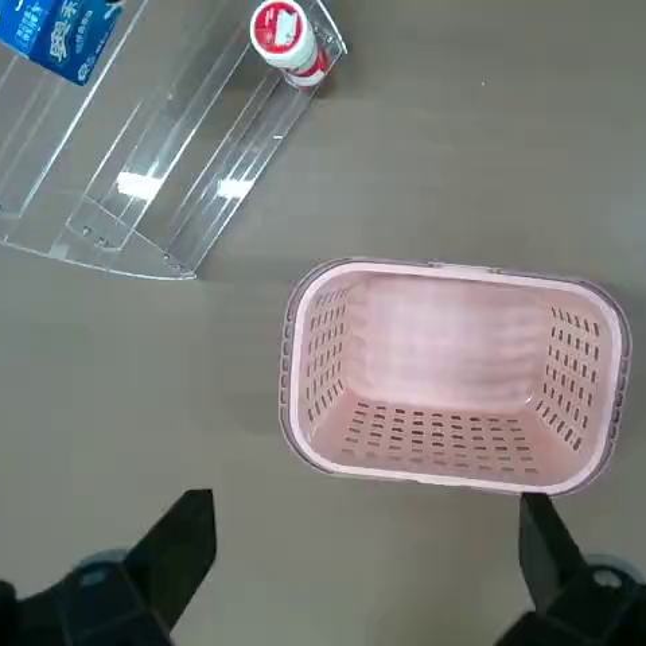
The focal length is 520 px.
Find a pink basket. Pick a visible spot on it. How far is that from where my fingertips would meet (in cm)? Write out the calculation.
Where the fingertips would meet: pixel (370, 499), depth ≈ 15.6 cm
Pink basket: pixel (436, 439), depth ≈ 55.9 cm
Forward = object depth − fingertip depth = 55.9 − 15.6 = 40.3 cm
Right of the fingertips ≈ 5.0 cm
Down from the fingertips ≈ 6.6 cm
Total distance = √(forward² + right² + down²) = √(40.3² + 5.0² + 6.6²) = 41.1 cm
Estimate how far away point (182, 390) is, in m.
0.652
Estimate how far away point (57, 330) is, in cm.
64.5
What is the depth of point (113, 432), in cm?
66.5
